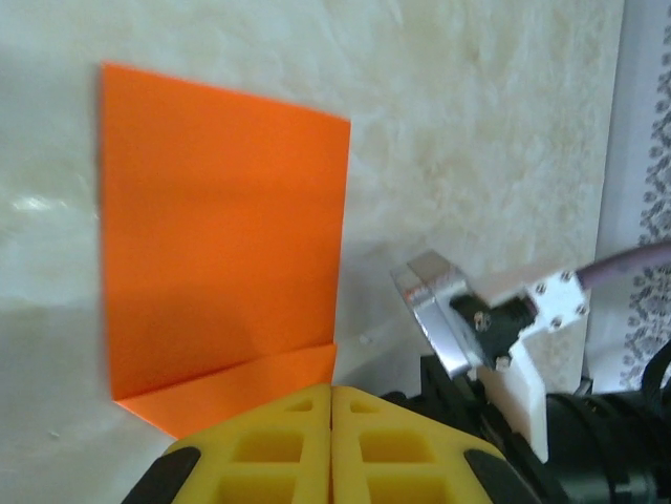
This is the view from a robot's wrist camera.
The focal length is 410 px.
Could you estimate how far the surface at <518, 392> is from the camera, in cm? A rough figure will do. 15
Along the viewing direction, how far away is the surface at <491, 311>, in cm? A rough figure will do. 14
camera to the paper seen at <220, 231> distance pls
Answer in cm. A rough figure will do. 15
